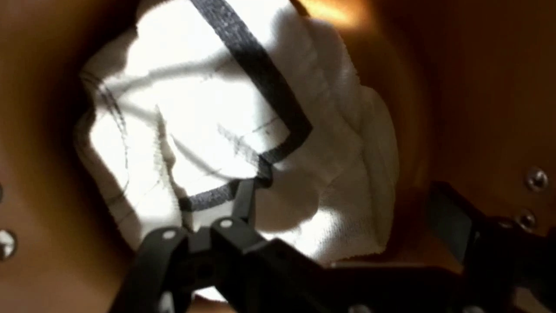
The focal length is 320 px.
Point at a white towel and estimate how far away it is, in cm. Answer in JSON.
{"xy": [230, 100], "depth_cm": 14.9}
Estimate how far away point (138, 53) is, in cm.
14.3
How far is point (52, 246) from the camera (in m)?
0.14
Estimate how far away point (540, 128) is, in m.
0.14
